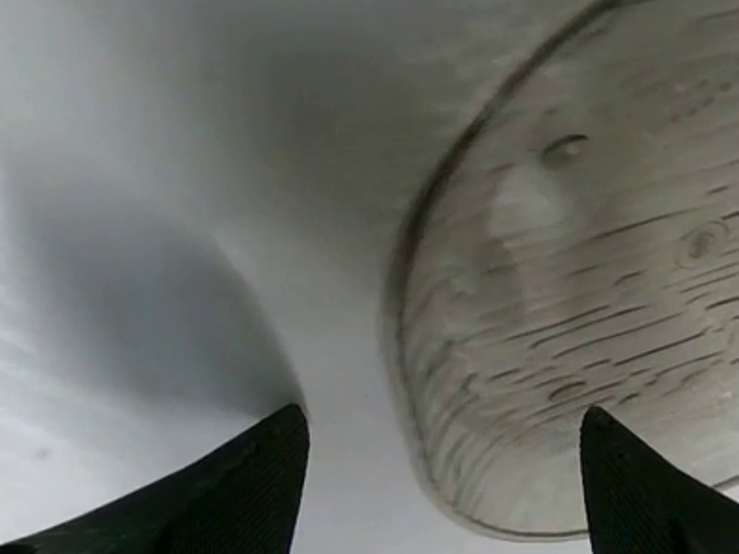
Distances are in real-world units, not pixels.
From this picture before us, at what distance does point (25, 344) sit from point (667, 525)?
0.099m

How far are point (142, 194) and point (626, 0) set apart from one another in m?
0.077

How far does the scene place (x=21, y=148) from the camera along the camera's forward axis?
0.103 m

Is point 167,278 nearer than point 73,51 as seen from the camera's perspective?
No

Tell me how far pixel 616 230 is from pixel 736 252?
0.034 m

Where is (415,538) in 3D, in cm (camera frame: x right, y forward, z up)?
(1.2, 19.0, -6.9)

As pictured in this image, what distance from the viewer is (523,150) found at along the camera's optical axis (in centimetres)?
12.1

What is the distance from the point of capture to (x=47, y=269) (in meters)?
0.115

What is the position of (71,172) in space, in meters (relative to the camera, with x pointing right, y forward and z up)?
(-0.040, 0.106, 0.014)

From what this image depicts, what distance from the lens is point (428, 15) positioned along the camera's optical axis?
10.3cm

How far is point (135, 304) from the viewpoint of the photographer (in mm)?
122

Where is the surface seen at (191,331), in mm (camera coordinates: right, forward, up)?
(-30, 128, -9)

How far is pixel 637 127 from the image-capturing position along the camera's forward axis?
0.404ft

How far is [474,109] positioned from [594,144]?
0.080 ft

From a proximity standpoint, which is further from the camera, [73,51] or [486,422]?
[486,422]

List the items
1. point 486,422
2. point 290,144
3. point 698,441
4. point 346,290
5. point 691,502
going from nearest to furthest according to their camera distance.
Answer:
1. point 691,502
2. point 290,144
3. point 346,290
4. point 486,422
5. point 698,441

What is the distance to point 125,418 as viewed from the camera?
5.41 inches

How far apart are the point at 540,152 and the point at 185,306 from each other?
64mm

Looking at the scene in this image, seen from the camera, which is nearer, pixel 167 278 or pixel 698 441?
pixel 167 278

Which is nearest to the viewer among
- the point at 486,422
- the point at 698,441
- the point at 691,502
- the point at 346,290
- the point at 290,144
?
the point at 691,502

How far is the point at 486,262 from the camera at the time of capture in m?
0.134

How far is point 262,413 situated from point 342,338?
0.023 metres

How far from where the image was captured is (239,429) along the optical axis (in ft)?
0.481
